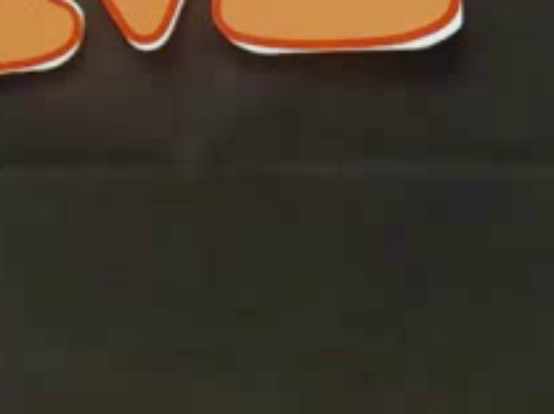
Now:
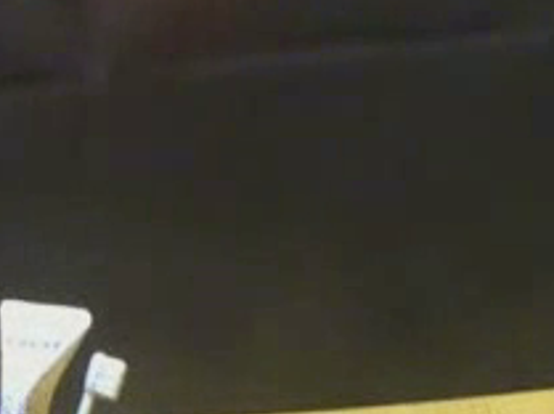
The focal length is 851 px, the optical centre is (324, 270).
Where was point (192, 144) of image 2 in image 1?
[281, 243]
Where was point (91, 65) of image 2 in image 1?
[185, 149]
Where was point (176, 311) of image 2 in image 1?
[240, 412]
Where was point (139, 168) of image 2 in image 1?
[222, 261]
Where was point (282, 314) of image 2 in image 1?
out of view
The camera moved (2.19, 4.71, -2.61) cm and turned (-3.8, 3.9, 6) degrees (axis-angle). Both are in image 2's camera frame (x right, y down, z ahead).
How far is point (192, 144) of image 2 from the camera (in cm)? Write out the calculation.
Same point in image 1: (281, 243)
Lens distortion: too large to triangulate
Depth ≈ 57.5 cm
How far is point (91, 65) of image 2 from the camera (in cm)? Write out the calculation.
Same point in image 1: (185, 149)
Lens distortion: too large to triangulate
Depth ≈ 55.4 cm
